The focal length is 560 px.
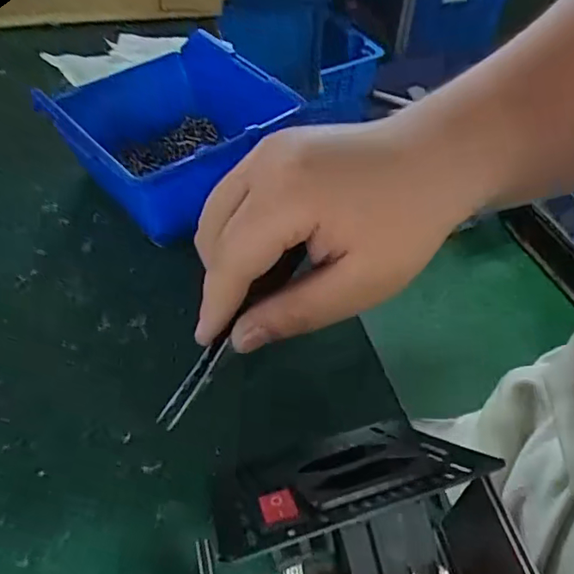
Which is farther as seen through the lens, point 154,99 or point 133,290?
point 154,99

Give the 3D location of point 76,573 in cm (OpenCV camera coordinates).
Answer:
(-8.3, 11.2, 21.9)

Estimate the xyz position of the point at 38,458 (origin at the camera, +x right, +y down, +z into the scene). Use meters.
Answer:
(-0.110, 0.076, 0.247)

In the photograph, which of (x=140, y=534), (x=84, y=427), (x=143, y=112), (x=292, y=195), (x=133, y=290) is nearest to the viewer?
(x=292, y=195)

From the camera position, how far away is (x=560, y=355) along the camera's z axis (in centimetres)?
33.9

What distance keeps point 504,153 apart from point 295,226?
0.112 m

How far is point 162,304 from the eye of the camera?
0.305 meters

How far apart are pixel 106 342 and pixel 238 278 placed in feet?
0.359

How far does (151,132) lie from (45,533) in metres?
0.266

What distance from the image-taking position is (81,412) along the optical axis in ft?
0.865

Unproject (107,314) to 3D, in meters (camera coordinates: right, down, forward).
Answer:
(-0.097, 0.015, 0.302)

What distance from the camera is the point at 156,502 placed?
236 millimetres

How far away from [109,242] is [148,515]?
0.162 m

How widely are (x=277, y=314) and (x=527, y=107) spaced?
157 millimetres

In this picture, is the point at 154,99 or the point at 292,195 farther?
the point at 154,99

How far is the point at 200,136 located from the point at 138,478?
9.57 inches

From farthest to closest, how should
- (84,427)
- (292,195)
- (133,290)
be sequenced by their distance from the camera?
(133,290) → (84,427) → (292,195)

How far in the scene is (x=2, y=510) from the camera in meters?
0.229

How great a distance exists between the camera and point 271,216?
20.8 cm

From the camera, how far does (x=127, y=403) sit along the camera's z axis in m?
0.267

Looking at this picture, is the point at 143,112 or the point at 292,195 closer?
the point at 292,195

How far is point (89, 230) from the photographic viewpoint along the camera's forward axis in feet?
1.091

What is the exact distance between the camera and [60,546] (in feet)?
0.736
